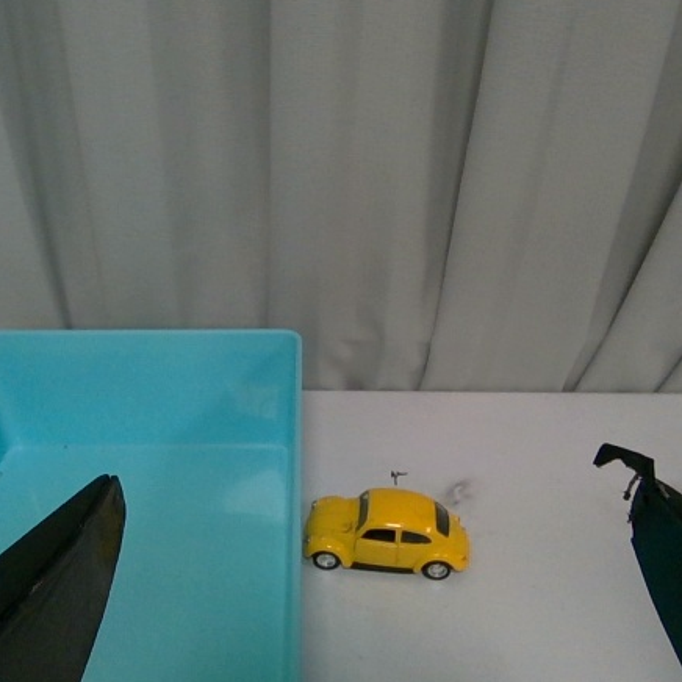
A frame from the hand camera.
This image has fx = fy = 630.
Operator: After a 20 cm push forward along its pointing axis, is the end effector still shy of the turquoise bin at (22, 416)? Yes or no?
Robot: Yes.
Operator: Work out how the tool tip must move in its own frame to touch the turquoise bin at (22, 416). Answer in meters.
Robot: Left 0.23 m, down 0.22 m, forward 0.31 m.
